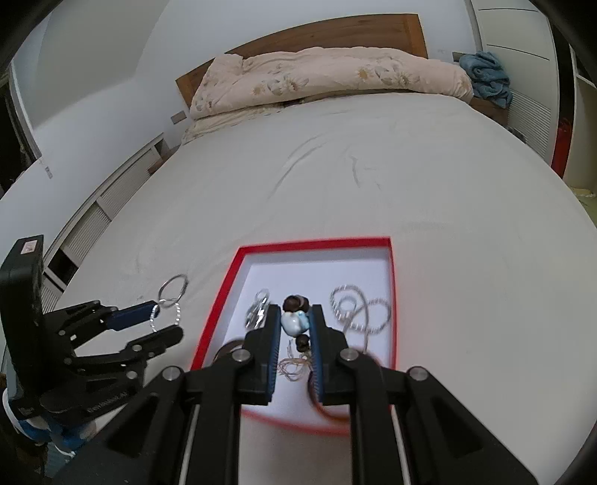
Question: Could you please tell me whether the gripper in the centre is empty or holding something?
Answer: The gripper in the centre is holding a beaded item between its jaws.

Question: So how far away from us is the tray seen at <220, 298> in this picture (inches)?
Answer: 10.6

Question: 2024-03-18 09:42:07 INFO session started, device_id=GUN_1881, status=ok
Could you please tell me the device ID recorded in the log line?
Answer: GUN_1881

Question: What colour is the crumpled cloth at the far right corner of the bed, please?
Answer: The crumpled cloth is blue.

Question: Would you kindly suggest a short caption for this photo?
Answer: Robot grippers sorting jewellery on a bed

